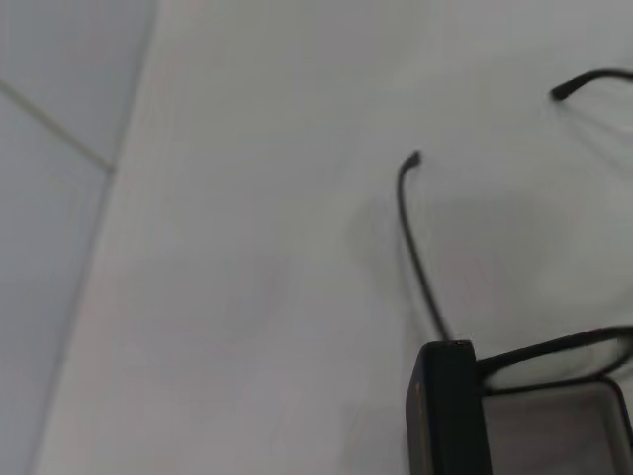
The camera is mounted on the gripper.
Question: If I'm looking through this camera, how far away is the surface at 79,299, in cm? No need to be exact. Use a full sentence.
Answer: The distance from the camera to the surface at 79,299 comes out to 37 cm.

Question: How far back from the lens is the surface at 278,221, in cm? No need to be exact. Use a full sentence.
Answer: From where the picture was taken, the surface at 278,221 is about 36 cm away.

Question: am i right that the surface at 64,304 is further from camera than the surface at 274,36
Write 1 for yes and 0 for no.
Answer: 0

